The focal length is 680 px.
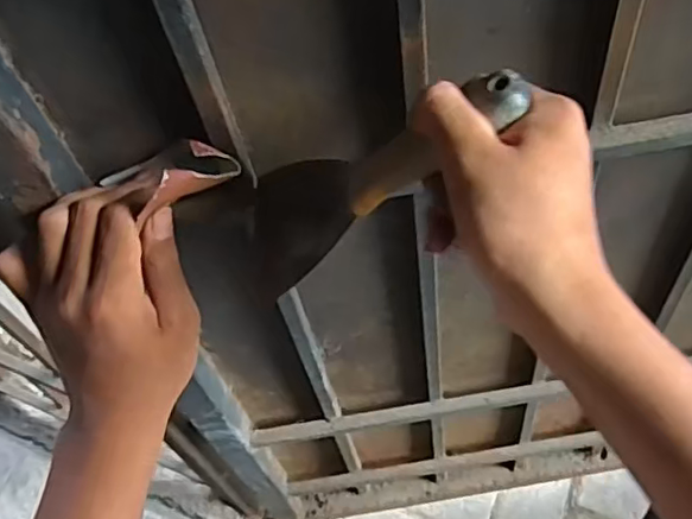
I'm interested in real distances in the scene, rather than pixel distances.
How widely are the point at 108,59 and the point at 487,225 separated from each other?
0.215 m

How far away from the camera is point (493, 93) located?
12.15 inches

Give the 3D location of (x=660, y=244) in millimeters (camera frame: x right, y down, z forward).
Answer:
(268, -13, 573)

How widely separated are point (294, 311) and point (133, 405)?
0.614ft

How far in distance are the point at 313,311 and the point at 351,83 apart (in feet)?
0.846

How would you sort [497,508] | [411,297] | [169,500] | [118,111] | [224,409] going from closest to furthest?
1. [118,111]
2. [411,297]
3. [224,409]
4. [169,500]
5. [497,508]

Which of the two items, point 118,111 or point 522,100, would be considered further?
point 118,111

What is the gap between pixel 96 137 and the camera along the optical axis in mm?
403

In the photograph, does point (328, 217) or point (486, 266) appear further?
point (328, 217)

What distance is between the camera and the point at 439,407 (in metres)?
0.747

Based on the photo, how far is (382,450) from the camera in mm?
901

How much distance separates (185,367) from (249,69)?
0.178m

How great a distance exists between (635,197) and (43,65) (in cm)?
41.2

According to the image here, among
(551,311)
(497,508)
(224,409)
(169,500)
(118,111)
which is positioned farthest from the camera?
(497,508)

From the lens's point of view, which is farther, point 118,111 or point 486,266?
point 118,111

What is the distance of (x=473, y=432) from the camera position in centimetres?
90.8

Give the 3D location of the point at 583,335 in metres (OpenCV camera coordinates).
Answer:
(0.097, 0.031, 0.278)

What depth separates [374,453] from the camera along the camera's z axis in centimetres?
90.3

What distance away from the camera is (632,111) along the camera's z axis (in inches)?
16.93

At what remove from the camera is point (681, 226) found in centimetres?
55.1

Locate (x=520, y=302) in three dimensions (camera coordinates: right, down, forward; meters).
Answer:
(0.074, 0.018, 0.290)

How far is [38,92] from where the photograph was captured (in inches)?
14.52

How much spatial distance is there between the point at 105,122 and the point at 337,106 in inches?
5.26
